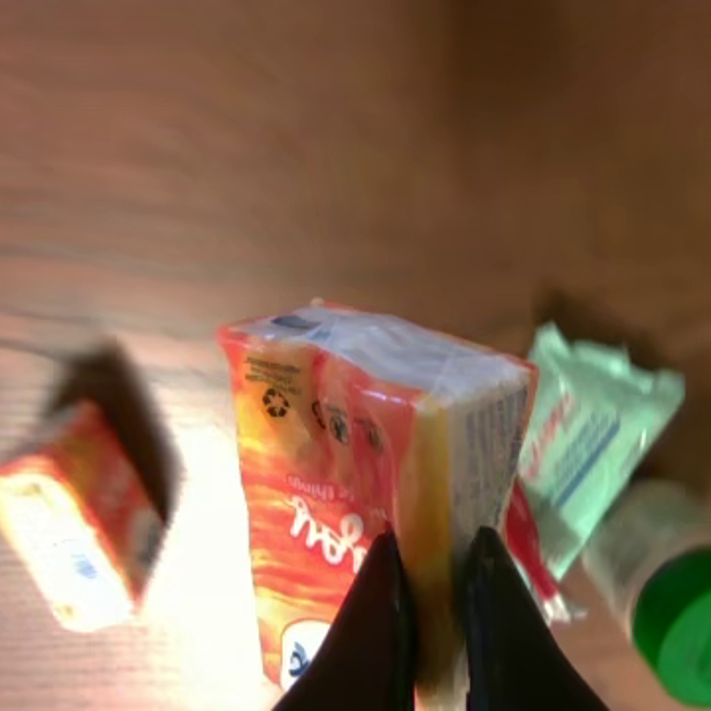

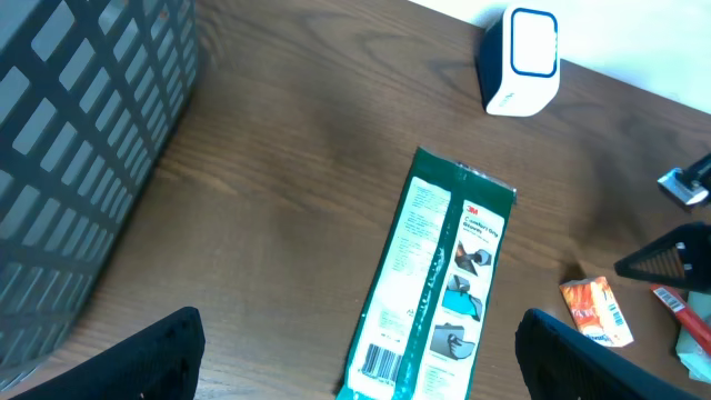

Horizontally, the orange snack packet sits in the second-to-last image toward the left.
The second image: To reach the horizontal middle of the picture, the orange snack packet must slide left.
